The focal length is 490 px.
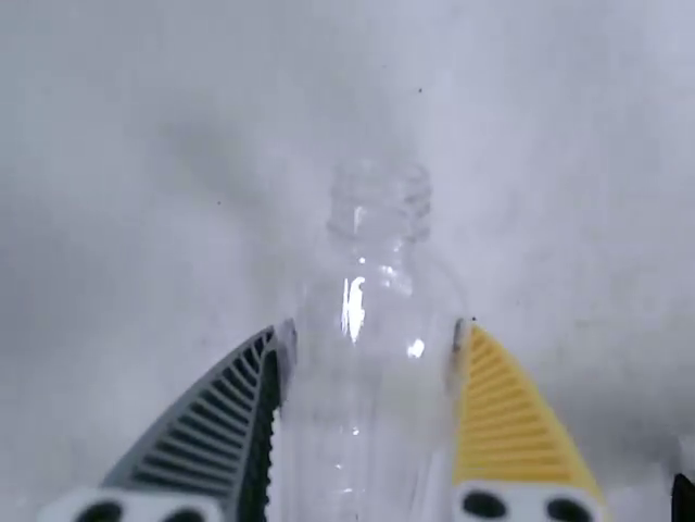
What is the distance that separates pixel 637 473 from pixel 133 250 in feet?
0.628

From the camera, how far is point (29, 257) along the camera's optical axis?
0.489ft

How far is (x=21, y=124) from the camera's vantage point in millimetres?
142

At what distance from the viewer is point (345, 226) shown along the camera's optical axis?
0.491 feet

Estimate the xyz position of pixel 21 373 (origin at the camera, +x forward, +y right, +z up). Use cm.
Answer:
(15.6, -10.4, -3.5)

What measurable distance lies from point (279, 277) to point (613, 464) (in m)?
0.137

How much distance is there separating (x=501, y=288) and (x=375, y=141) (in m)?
0.063

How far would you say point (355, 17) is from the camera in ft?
0.466

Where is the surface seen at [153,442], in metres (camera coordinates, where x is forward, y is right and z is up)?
(0.085, -0.034, -0.031)

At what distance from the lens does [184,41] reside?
140mm

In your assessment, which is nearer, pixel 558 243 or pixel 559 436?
pixel 559 436

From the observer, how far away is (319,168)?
149 mm

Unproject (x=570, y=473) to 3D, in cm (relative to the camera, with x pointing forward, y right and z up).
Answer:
(8.3, 3.7, -3.5)

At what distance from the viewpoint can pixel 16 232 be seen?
0.147 m

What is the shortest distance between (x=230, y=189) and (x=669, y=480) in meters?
0.187

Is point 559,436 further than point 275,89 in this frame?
No

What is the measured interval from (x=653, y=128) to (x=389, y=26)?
88 mm

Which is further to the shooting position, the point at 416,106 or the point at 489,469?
the point at 416,106

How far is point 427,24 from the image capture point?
0.143 metres

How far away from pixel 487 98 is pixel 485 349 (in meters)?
0.078

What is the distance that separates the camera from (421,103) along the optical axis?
0.148m
